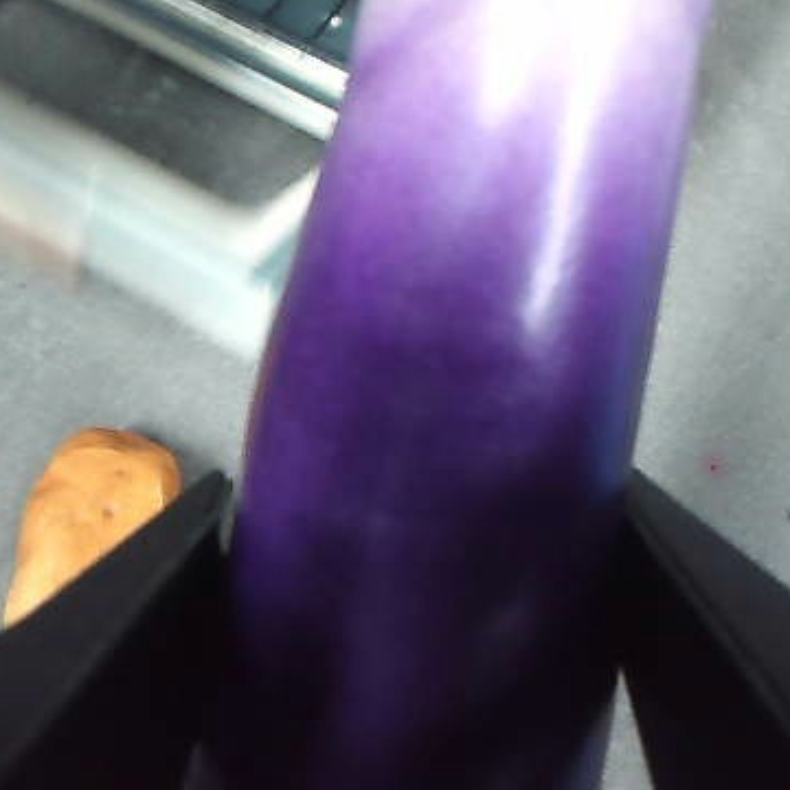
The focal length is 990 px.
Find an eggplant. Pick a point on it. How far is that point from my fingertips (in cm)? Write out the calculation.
Where the fingertips would meet: at (420, 498), depth: about 12.3 cm
Eggplant: at (455, 363), depth: about 8.3 cm
Ahead = object depth - fingertip depth = 8.3 - 12.3 = -4.0 cm
Right of the fingertips: about 0.3 cm
Down from the fingertips: about -2.1 cm
Straight-line distance = sqrt(ahead^2 + right^2 + down^2) = sqrt((-4.0)^2 + 0.3^2 + (-2.1)^2) = 4.5 cm
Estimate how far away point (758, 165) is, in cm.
53.2
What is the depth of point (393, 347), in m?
0.084
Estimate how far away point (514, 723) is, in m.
0.084
